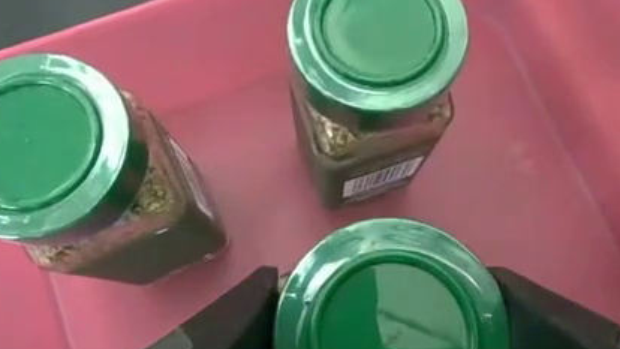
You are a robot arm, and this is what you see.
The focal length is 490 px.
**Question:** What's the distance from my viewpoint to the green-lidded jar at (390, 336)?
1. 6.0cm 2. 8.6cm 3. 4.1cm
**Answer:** 2

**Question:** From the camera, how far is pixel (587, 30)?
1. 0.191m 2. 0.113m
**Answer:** 1

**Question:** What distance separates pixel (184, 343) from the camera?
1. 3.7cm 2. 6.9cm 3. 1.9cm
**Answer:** 2

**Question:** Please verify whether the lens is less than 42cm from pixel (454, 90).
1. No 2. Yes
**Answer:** 2

